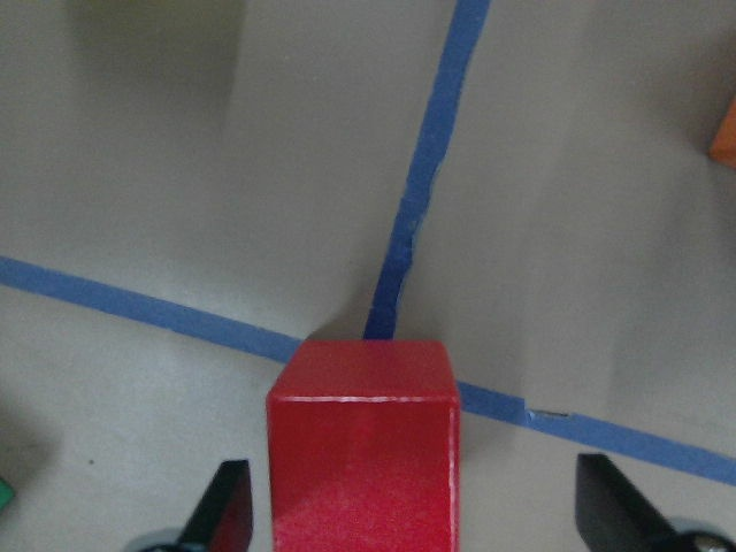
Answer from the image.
- Where in the image can you see any block? If it isn't there, say unknown.
- (426, 518)
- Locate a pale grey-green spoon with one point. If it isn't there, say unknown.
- unknown
- Distance, the spot at pixel (177, 384) to the spot at pixel (238, 83)? No need to be exact. Say it as you would aloud.
- One hundred five millimetres
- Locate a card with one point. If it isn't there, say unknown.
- unknown
